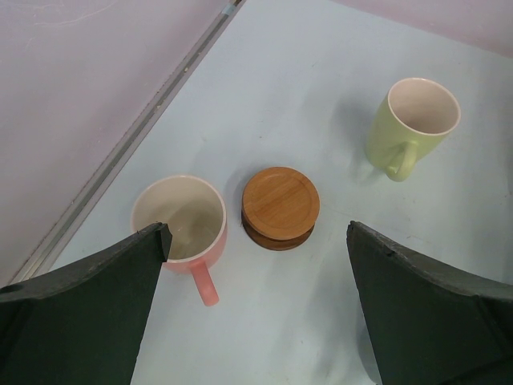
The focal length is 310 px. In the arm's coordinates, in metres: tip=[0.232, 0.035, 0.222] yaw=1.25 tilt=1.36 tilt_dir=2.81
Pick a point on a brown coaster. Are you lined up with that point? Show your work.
Brown coaster: pixel (280, 198)
Going straight down, the gripper lands at: (250, 301)
Error right in the image ≈ 0.034 m
Error up in the image ≈ 0.109 m
Image right, in the arm's axes = (cos(yaw), sin(yaw)) = (cos(1.25), sin(1.25)) = (0.315, 0.949)
Image up, in the arm's axes = (-sin(yaw), cos(yaw)) = (-0.949, 0.315)
Move = error right · image right + error up · image up = 0.034 · (0.315, 0.949) + 0.109 · (-0.949, 0.315) = (-0.093, 0.067) m
New position = tip + move = (0.232, 0.035) + (-0.093, 0.067) = (0.139, 0.102) m
Length of the move = √((-0.093)² + 0.067²) = 0.115 m
Lined up (within 0.02 m)? 0.115 ≥ 0.02, so no
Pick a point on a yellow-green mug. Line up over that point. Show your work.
Yellow-green mug: pixel (418, 114)
Going straight down, the gripper lands at: (250, 301)
Error right in the image ≈ 0.204 m
Error up in the image ≈ 0.208 m
Image right, in the arm's axes = (cos(yaw), sin(yaw)) = (cos(1.25), sin(1.25)) = (0.315, 0.949)
Image up, in the arm's axes = (-sin(yaw), cos(yaw)) = (-0.949, 0.315)
Move = error right · image right + error up · image up = 0.204 · (0.315, 0.949) + 0.208 · (-0.949, 0.315) = (-0.133, 0.259) m
New position = tip + move = (0.232, 0.035) + (-0.133, 0.259) = (0.099, 0.294) m
Length of the move = √((-0.133)² + 0.259²) = 0.291 m
Already lined up (within 0.02 m)? 0.291 ≥ 0.02, so no
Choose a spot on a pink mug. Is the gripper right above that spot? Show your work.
Pink mug: pixel (184, 202)
Going straight down, the gripper lands at: (250, 301)
Error right in the image ≈ -0.068 m
Error up in the image ≈ 0.087 m
Image right, in the arm's axes = (cos(yaw), sin(yaw)) = (cos(1.25), sin(1.25)) = (0.315, 0.949)
Image up, in the arm's axes = (-sin(yaw), cos(yaw)) = (-0.949, 0.315)
Move = error right · image right + error up · image up = -0.068 · (0.315, 0.949) + 0.087 · (-0.949, 0.315) = (-0.104, -0.037) m
New position = tip + move = (0.232, 0.035) + (-0.104, -0.037) = (0.128, -0.002) m
Length of the move = √((-0.104)² + (-0.037)²) = 0.110 m
Lined up (within 0.02 m)? 0.110 ≥ 0.02, so no
